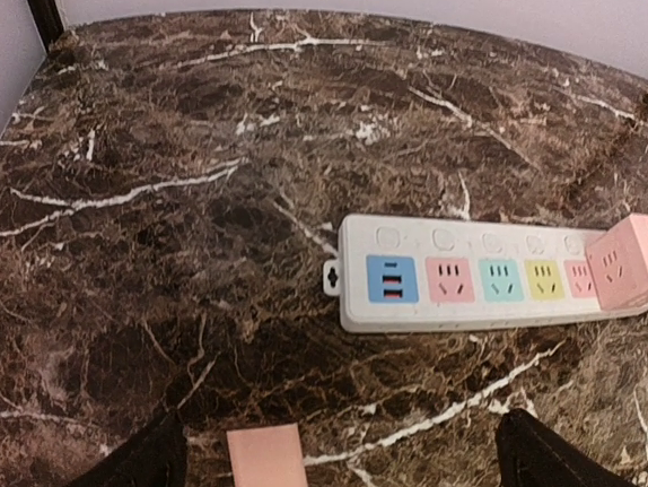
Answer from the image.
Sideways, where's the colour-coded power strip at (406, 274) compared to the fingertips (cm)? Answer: 4.2 right
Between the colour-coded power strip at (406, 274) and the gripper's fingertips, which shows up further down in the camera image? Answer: the gripper's fingertips
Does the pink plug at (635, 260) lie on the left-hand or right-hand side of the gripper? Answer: right
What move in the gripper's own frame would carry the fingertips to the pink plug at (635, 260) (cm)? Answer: 21.7 right / 2.4 down / 14.0 forward
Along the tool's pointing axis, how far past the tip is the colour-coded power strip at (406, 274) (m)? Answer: 0.160
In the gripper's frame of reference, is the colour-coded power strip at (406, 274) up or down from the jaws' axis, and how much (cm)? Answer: 4.1 down
